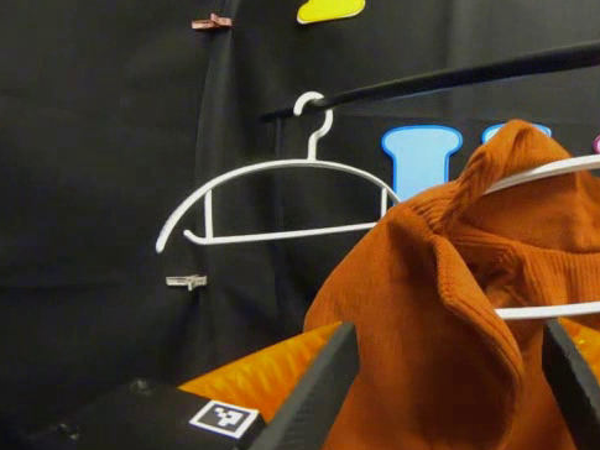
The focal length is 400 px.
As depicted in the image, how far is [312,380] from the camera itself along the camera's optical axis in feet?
0.397

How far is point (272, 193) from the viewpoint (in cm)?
93.0

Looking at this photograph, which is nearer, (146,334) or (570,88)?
(570,88)

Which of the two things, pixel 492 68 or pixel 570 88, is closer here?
pixel 492 68

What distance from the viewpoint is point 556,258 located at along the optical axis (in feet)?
0.637

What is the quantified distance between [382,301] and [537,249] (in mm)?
96

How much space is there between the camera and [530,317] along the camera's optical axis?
0.629ft

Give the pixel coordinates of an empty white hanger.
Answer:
[267,199]

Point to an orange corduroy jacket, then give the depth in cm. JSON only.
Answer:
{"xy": [453, 360], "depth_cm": 17.8}

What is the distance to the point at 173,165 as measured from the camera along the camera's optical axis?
94.6cm

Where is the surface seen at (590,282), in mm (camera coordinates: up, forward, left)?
(-49, 187, -165)

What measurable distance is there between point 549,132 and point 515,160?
55.4 cm

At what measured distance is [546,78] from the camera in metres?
0.572

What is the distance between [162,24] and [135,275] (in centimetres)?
67.4

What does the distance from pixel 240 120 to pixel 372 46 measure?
0.395 metres

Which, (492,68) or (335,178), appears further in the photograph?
(335,178)

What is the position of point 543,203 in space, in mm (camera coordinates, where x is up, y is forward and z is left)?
(10, 189, -134)

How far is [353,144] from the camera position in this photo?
2.606 feet

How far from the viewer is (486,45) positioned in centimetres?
63.3
